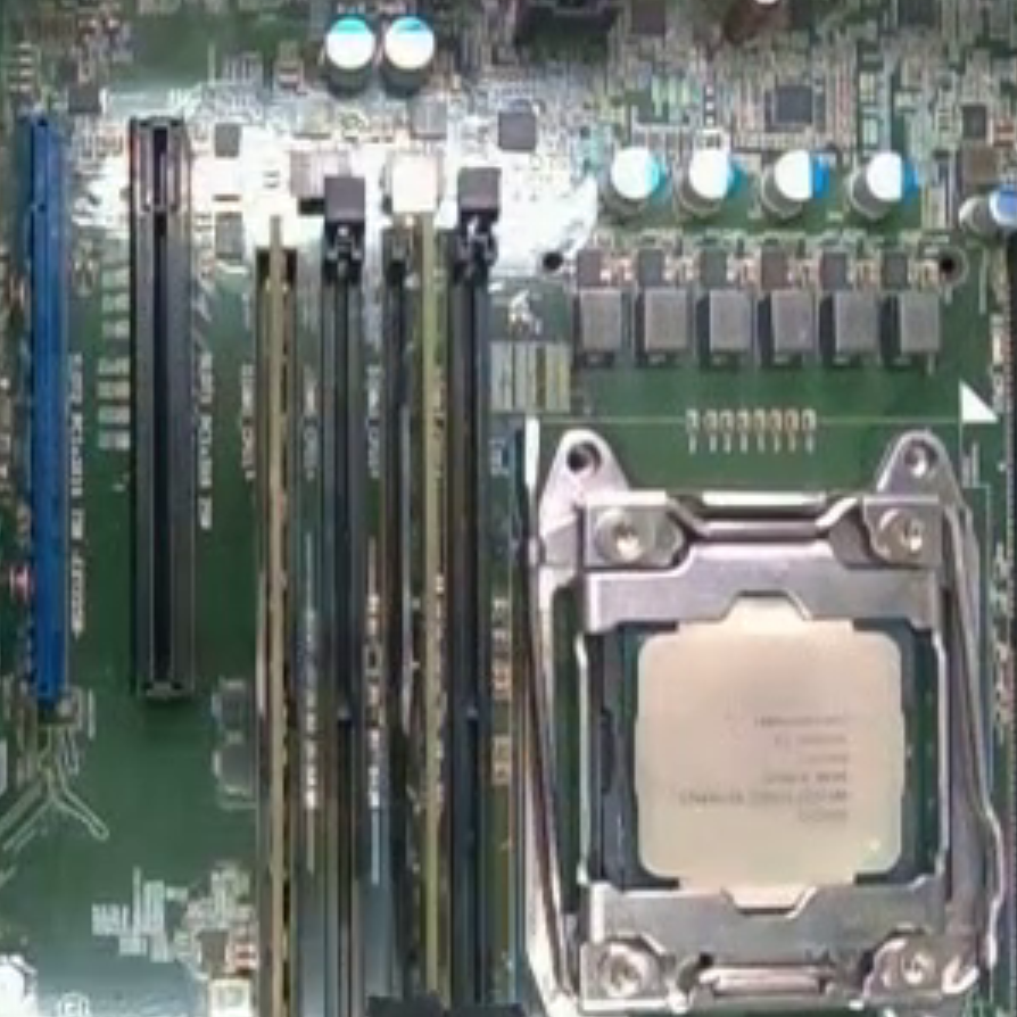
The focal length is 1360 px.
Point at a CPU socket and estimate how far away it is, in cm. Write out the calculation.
Location: (755, 790)
Edge pixels: (754, 492), (765, 1008)
Span in pixels = √((765 − 754)² + (1008 − 492)²) = 516 px
True span ≈ 8.3 cm
Depth = focal length × true span / span in pixels = 1360 × 8.3 / 516 = 21.9 cm
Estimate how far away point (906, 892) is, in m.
0.216
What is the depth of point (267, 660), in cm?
20.3
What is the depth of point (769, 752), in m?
0.215
